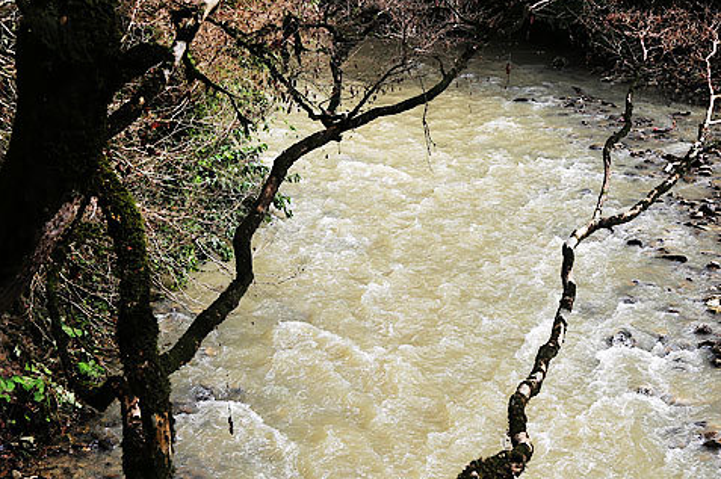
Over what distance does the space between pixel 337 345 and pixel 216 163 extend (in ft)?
8.30

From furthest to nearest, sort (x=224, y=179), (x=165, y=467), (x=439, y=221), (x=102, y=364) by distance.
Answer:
(x=439, y=221)
(x=224, y=179)
(x=102, y=364)
(x=165, y=467)

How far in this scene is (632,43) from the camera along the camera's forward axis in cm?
1570

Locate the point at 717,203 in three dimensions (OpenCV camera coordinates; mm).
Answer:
(5175, -538, 10861)

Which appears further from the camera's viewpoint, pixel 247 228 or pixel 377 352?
pixel 377 352

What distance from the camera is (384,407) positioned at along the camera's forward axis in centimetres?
710

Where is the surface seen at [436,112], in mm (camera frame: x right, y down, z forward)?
(1427, -2355, 14597)

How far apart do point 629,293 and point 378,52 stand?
1115 centimetres

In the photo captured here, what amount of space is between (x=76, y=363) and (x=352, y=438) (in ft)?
7.90

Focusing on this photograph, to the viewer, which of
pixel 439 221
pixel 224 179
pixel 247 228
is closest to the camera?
pixel 247 228

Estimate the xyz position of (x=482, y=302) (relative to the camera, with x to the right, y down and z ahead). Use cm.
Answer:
(138, 71, 865)

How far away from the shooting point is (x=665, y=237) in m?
9.99

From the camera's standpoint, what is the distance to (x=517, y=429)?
12.1ft

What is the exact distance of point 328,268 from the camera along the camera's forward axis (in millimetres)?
9454

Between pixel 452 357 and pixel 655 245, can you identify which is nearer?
pixel 452 357

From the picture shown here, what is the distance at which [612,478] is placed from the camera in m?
6.13

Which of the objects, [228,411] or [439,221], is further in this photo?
[439,221]

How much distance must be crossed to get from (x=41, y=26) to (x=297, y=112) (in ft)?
40.0

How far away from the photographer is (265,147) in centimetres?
931

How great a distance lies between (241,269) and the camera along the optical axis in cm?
618

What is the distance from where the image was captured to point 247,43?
5.77m

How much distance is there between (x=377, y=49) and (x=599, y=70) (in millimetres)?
5174

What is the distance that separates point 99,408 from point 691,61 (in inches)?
452
